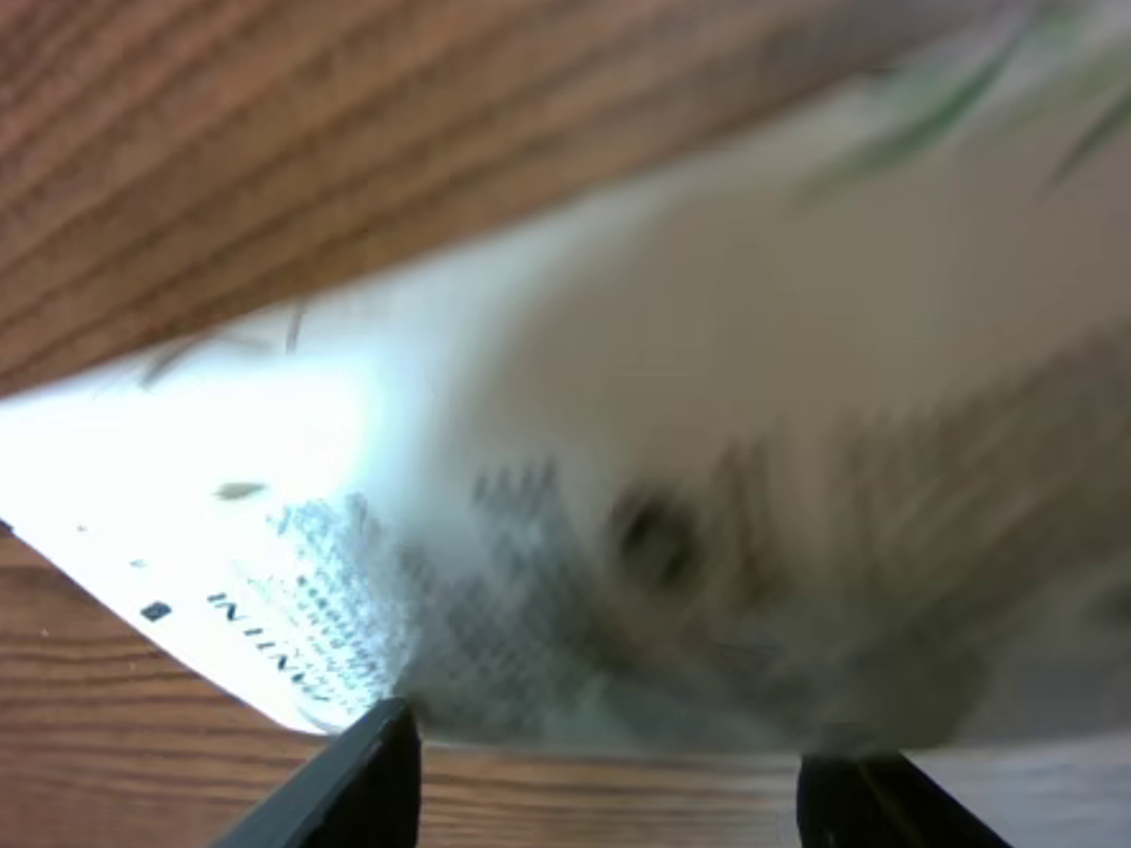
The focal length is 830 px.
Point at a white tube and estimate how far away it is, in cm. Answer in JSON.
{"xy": [882, 445], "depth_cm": 9.9}
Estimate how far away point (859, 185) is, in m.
0.092
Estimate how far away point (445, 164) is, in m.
0.109
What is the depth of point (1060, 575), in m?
0.098
